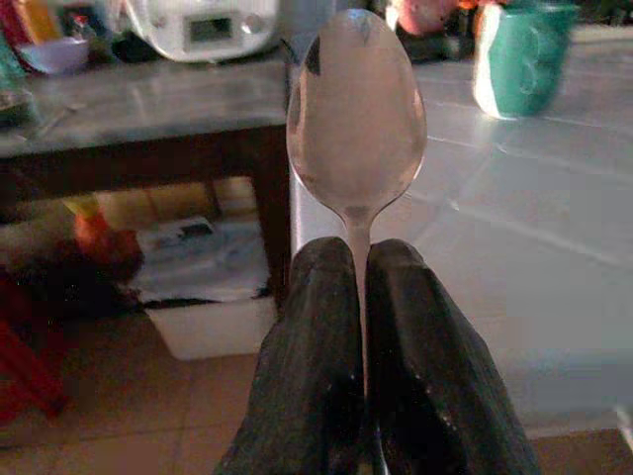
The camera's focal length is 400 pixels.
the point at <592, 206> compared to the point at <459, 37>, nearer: point at <592, 206>
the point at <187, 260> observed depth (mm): 987
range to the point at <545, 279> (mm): 185
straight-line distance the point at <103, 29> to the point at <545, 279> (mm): 1132
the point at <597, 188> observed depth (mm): 254
